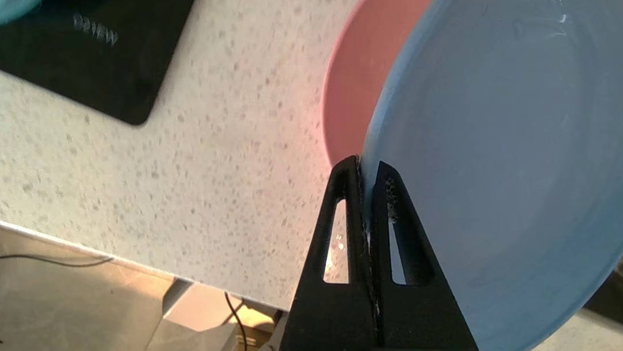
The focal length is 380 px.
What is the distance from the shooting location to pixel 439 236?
0.563 ft

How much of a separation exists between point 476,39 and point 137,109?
0.19 m

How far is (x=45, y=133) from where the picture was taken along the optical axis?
0.748ft

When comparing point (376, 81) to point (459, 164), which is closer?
point (459, 164)

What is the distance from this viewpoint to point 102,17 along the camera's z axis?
0.673ft

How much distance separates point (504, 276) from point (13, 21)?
28.7 centimetres

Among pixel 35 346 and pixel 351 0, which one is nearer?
pixel 351 0

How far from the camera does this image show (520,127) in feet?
0.54

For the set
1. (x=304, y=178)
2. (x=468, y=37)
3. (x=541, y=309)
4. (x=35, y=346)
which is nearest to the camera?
(x=468, y=37)

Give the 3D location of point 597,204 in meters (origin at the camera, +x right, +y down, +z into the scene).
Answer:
(0.150, 0.015, 0.189)

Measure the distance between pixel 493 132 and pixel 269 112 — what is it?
0.14m

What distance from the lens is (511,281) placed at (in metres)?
0.19

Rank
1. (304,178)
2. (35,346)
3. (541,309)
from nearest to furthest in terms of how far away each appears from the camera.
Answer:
1. (541,309)
2. (304,178)
3. (35,346)

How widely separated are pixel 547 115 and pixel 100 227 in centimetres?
27.4

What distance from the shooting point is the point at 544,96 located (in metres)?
0.16

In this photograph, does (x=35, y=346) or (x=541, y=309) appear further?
(x=35, y=346)

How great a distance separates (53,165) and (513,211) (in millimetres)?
267

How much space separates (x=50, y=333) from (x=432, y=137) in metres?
1.60

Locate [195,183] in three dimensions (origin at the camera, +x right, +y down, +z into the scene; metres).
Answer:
(-0.078, 0.006, 0.257)

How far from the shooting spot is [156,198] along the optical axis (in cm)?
25.6

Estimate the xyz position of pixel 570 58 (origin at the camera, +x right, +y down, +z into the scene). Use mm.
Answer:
(112, -51, 159)

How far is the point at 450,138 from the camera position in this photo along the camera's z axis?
0.15 metres

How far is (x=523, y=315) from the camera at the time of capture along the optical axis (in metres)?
0.19
